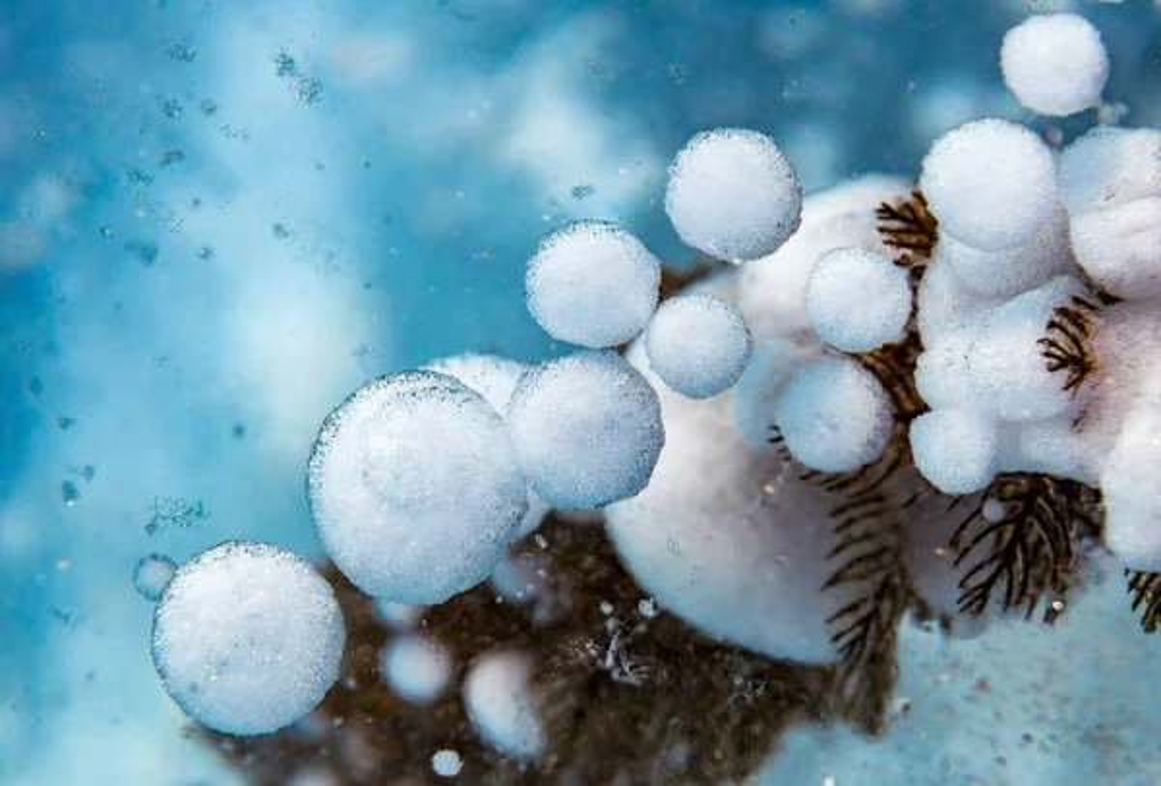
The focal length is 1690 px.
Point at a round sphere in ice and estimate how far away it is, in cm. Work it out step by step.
Position in the image: (415, 488)
Opposite edges: (403, 372), (428, 603)
Size in the image = sqrt((428 - 403)^2 + (603 - 372)^2) = 232 px
Physical size ≈ 3.0 cm
Depth = focal length * physical size / size in the image = 1690 * 3.0 / 232 = 21.9 cm
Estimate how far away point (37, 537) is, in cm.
28.3
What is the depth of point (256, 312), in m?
0.286
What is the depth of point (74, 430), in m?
0.285
